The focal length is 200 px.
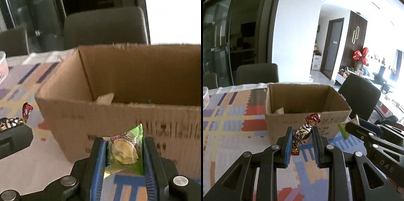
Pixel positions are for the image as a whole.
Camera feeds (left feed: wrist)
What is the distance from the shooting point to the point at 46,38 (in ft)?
6.191

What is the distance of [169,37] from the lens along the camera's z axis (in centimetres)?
133.6

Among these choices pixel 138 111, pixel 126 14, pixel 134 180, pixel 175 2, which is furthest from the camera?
pixel 175 2

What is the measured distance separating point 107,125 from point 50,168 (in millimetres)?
178

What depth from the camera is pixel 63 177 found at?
0.082m

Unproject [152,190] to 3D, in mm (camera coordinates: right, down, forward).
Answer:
(22, 40, 79)

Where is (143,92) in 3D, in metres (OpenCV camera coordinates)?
(0.080, -0.014, 0.363)

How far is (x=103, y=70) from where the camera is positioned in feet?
1.199

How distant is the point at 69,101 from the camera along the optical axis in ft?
0.755

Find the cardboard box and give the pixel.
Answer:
[137,125]

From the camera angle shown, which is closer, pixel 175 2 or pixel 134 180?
pixel 134 180

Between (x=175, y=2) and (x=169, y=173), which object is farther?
(x=175, y=2)

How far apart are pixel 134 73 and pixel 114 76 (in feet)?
0.125

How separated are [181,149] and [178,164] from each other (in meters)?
0.036

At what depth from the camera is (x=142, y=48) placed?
0.307 meters

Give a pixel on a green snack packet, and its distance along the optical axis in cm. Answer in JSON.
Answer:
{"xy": [126, 151], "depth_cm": 10.8}

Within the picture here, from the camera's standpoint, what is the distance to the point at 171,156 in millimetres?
231

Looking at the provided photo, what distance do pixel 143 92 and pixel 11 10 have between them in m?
1.969

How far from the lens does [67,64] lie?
32.4 centimetres
